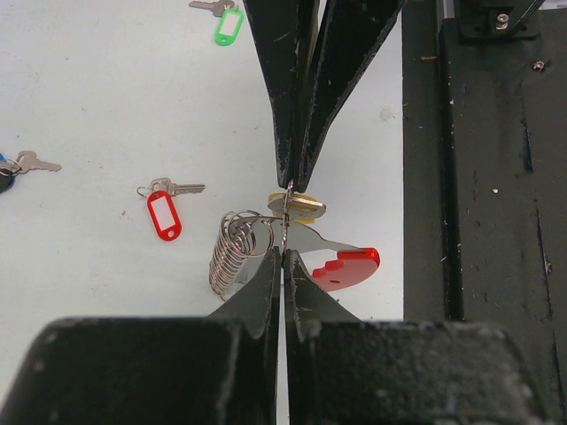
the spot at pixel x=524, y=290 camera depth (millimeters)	255
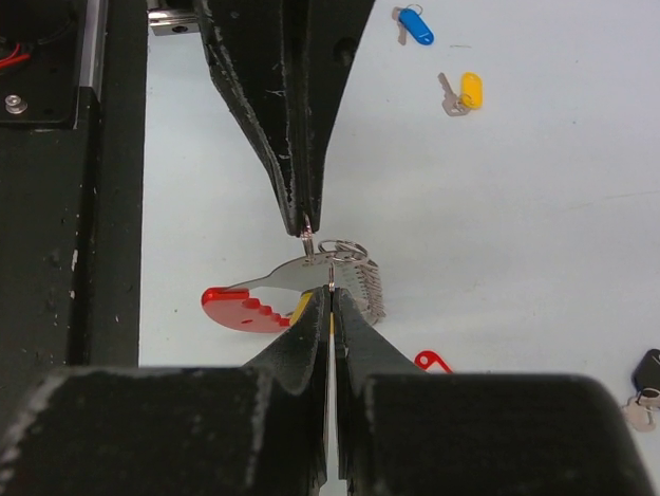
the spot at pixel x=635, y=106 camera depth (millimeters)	455
